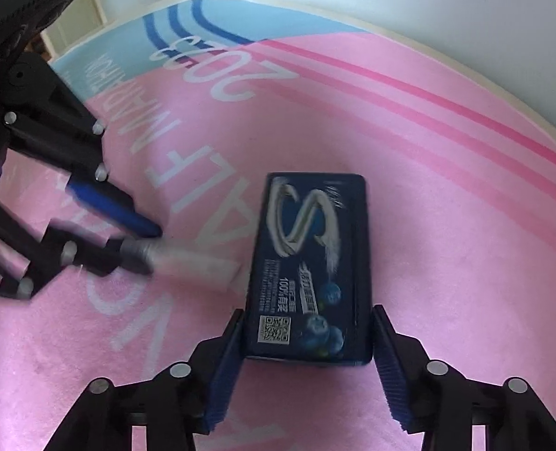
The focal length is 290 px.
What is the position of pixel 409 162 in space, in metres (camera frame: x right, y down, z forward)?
(0.080, -0.040, 0.160)

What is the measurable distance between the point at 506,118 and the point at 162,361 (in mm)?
309

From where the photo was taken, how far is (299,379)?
10.7 cm

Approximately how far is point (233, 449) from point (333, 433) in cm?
4.4

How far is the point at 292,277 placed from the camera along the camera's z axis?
11.0 centimetres

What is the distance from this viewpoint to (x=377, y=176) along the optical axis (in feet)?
0.513

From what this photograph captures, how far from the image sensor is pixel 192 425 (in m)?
0.058

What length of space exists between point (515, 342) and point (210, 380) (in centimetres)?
14.0

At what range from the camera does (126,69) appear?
295 millimetres

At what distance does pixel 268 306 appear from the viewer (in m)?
0.104

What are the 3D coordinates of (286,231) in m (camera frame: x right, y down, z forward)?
(0.004, 0.003, 0.122)

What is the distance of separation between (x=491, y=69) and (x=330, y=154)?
0.803 ft

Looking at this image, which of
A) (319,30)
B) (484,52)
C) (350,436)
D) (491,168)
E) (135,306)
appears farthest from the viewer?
(319,30)

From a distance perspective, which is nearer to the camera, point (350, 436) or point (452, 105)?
point (350, 436)

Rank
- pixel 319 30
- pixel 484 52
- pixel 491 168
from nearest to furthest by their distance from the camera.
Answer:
pixel 491 168
pixel 484 52
pixel 319 30

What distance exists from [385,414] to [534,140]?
0.814ft

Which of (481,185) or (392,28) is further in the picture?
(392,28)

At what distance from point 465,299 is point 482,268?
0.072ft

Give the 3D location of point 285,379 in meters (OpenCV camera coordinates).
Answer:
(0.002, 0.064, 0.108)

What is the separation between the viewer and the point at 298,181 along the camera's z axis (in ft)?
0.452

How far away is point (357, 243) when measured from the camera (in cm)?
11.5

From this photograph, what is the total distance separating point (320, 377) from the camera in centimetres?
10.7
